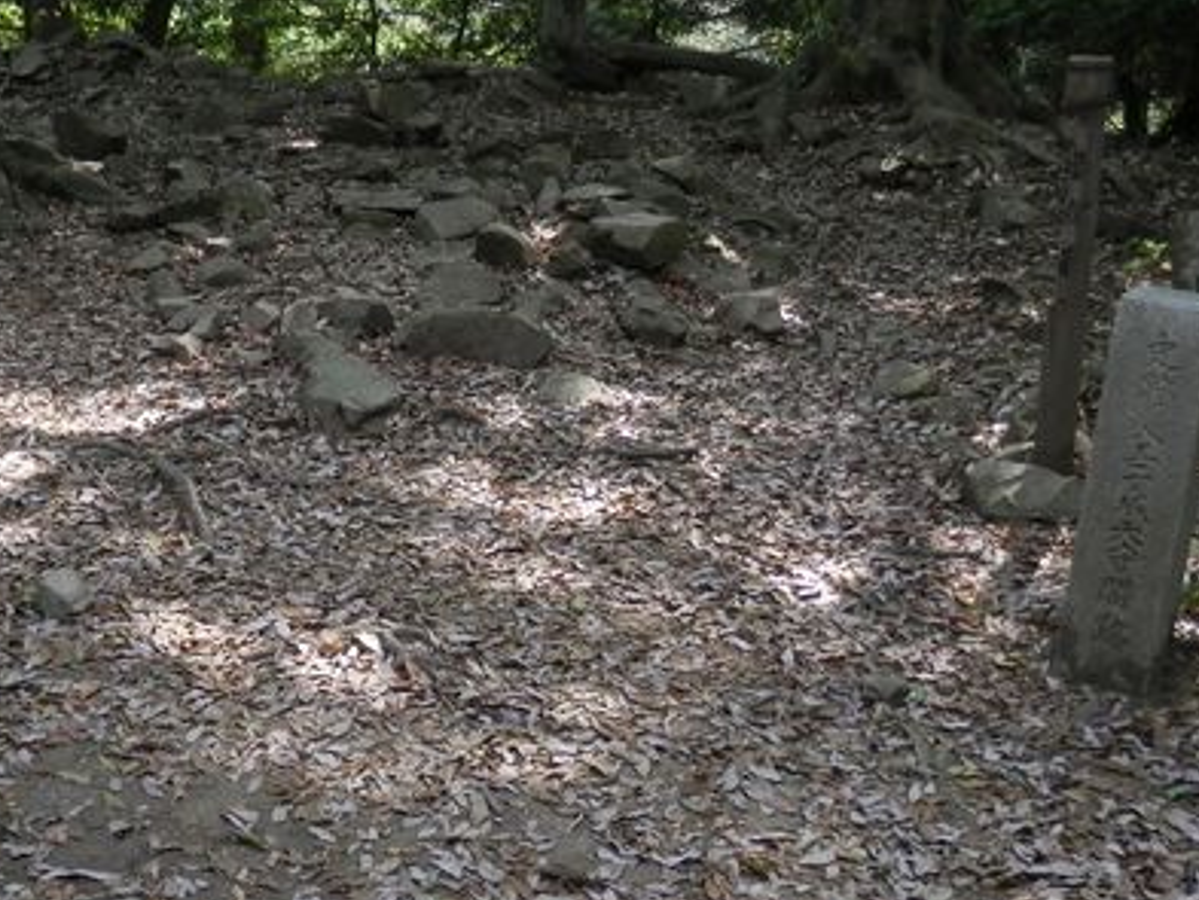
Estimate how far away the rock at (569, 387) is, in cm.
535.0
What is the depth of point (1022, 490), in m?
4.845
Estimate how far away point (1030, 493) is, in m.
4.845
